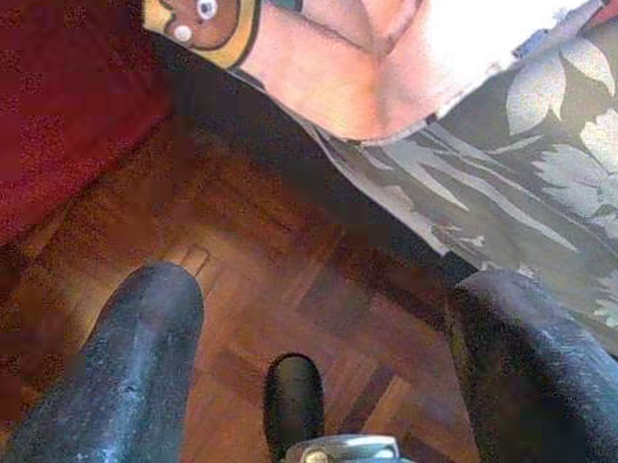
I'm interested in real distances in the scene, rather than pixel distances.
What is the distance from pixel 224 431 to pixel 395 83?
51.0 cm

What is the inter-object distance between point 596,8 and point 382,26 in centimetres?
10.3

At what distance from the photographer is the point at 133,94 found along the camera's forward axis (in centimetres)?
60.3

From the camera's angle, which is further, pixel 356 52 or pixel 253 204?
pixel 253 204

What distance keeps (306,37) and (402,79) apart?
7.9cm

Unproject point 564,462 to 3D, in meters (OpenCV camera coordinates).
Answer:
(0.030, 0.028, 0.065)

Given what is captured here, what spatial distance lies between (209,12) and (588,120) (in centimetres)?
23.0

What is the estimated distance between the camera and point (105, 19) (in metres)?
0.500

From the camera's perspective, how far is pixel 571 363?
0.231 feet

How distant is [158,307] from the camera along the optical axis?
8.0 cm

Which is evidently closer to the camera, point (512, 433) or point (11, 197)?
point (512, 433)

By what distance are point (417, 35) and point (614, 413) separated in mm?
240

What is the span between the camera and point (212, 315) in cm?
68.3

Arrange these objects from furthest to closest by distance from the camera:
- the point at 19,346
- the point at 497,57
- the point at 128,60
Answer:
the point at 19,346 → the point at 128,60 → the point at 497,57

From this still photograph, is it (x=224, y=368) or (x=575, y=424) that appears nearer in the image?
(x=575, y=424)

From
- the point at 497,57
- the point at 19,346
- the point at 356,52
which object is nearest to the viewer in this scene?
the point at 497,57

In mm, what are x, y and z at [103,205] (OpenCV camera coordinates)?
(-264, -33, 694)

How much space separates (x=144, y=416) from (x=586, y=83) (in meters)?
0.329

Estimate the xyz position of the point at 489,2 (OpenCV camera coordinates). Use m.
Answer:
(0.082, -0.105, 0.262)

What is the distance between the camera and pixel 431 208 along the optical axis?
0.473m

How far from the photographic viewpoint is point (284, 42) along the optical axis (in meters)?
0.342

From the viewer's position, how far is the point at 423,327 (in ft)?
2.318

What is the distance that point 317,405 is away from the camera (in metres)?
0.653
